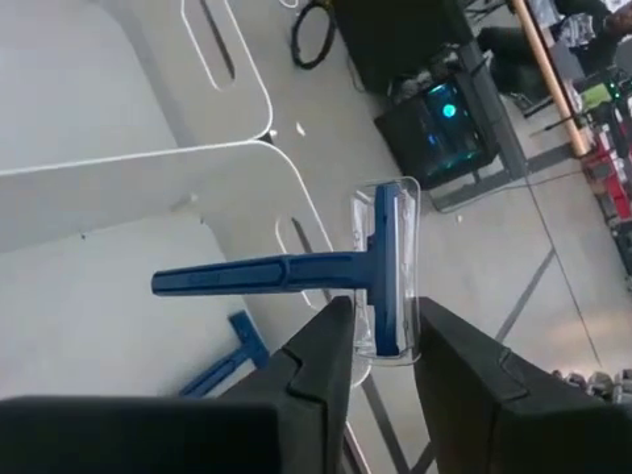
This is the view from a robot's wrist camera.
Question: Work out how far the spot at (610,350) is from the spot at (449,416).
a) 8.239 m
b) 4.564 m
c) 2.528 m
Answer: b

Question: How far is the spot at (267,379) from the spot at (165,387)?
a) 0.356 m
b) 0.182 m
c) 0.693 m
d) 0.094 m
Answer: b

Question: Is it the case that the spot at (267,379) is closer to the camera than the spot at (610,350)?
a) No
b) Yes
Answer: b

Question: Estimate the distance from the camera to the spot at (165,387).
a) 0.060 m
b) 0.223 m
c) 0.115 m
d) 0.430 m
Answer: b

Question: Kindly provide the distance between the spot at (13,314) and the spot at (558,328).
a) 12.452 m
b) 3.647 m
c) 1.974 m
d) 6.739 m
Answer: b

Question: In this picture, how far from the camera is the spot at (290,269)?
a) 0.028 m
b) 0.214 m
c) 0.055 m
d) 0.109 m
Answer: d

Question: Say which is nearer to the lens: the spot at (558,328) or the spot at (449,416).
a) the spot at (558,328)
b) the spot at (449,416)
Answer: b

